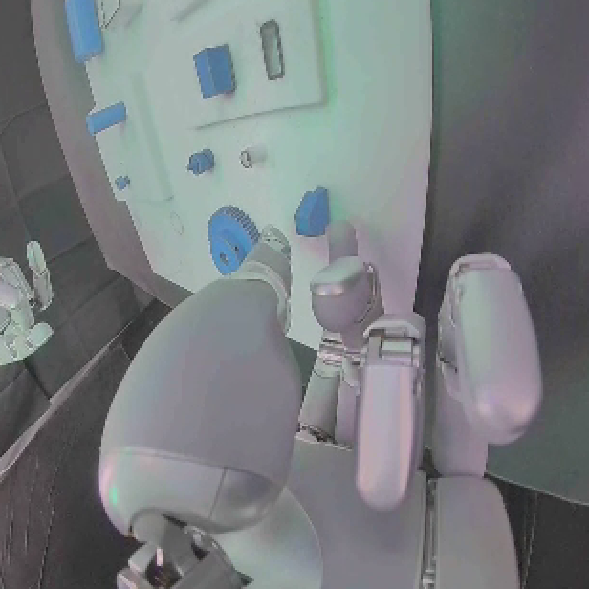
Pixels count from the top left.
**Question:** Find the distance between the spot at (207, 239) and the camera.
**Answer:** 25 cm

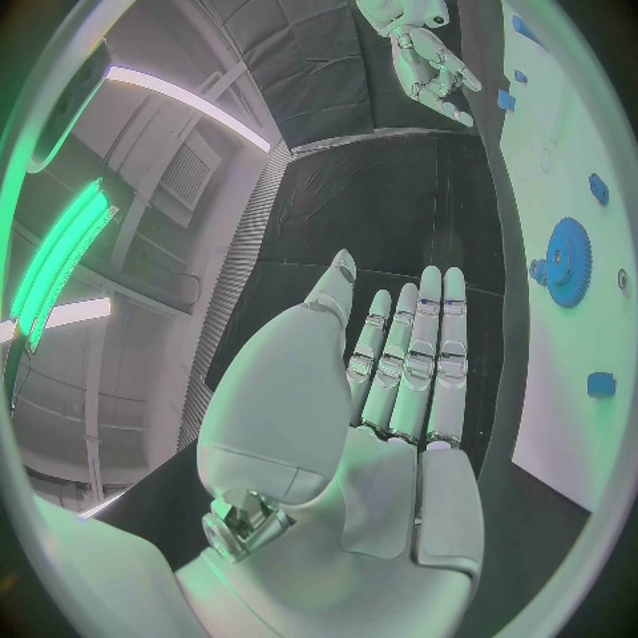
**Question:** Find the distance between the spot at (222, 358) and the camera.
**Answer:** 108 cm

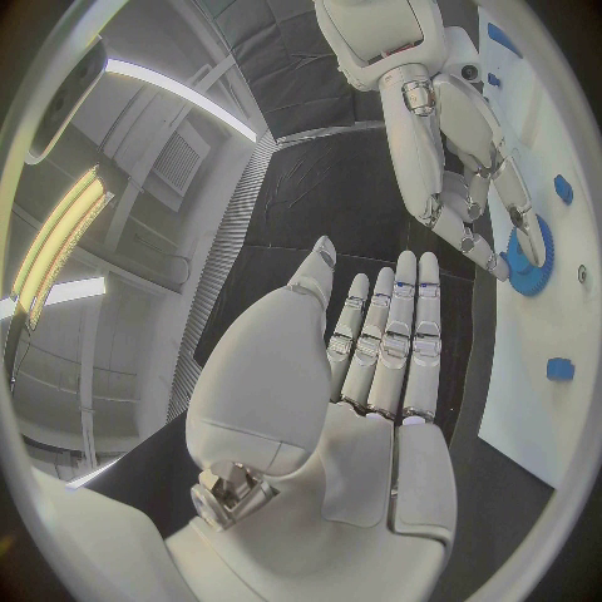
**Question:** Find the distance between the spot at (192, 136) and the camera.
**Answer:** 137 cm

